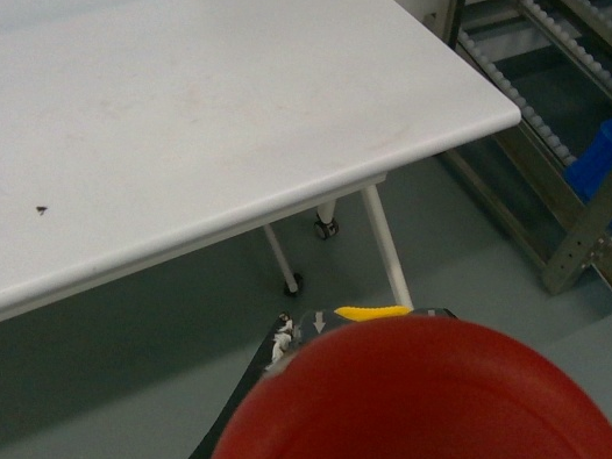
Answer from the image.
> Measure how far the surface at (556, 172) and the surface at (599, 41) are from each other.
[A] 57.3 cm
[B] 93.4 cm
A
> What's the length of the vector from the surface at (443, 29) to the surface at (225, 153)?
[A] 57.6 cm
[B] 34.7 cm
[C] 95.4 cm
C
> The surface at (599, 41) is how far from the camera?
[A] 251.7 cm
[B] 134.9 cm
B
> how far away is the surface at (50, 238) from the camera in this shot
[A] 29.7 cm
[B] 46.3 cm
B
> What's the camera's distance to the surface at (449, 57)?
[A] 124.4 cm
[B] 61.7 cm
B
